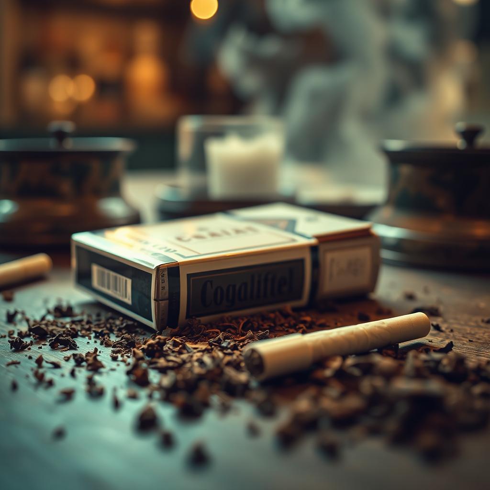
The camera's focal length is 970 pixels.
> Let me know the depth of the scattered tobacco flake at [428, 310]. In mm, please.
339 millimetres
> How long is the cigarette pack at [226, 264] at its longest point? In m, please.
0.104 metres
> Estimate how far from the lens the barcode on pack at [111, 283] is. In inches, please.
13.0 inches
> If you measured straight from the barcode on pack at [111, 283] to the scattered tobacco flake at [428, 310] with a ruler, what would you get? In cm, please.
11.1 centimetres
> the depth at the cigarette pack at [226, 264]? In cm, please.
31.8 centimetres
